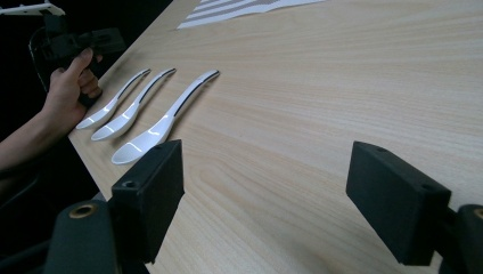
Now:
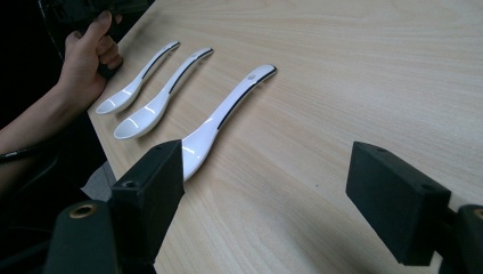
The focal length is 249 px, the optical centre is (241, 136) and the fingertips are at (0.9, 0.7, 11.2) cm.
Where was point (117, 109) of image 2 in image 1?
[95, 123]
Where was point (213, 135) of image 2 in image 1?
[170, 123]
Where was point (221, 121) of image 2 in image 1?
[176, 112]
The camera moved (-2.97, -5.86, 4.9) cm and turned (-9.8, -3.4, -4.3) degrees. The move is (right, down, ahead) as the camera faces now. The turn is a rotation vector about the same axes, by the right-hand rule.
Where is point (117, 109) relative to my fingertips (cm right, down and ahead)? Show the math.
Same point in image 1: (95, 123)
Lens distortion: small
Without the rotation = (95, 123) rotated by (9.8, 3.4, 4.3) degrees = (114, 70)
Parallax in y = 70 - 109 = -39 px
Pixels from centre = 70 - 136 = -66 px
Depth = (focal length * move down - pixels from centre * move ahead) / parallax = (249 * (-5.86) - (-66) * 4.9) / (-39) = (-1459.14 - (-323.4)) / (-39) = -1135.74 / (-39) = 29.1 cm
Right of the camera = (x - centre x) * depth / focal length = (117 - 241) * 29.1 / 249 = -14.5 cm
Down from the camera = (y - centre y) * depth / focal length = (109 - 136) * 29.1 / 249 = -3.2 cm
Offset = (right, down, depth) - fingertips = (-14.5, -3.2, 29.1) - (0.9, 0.7, 11.2) = (-15.4, -3.9, 17.9) cm
If I closed now, would that point be between the fingertips? no
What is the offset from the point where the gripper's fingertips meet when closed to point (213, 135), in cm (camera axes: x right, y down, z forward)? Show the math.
Same point in image 1: (170, 123)
Lens distortion: small
Without the rotation = (170, 123) rotated by (9.8, 3.4, 4.3) degrees = (187, 75)
Parallax in y = 75 - 135 = -60 px
Pixels from centre = 75 - 136 = -61 px
Depth = (focal length * move down - pixels from centre * move ahead) / parallax = (249 * (-5.86) - (-61) * 4.9) / (-60) = (-1459.14 - (-298.9)) / (-60) = -1160.24 / (-60) = 19.3 cm
Right of the camera = (x - centre x) * depth / focal length = (213 - 241) * 19.3 / 249 = -2.2 cm
Down from the camera = (y - centre y) * depth / focal length = (135 - 136) * 19.3 / 249 = -0.1 cm
Offset = (right, down, depth) - fingertips = (-2.2, -0.1, 19.3) - (0.9, 0.7, 11.2) = (-3.1, -0.8, 8.1) cm
If I closed now, would that point be between the fingertips? no
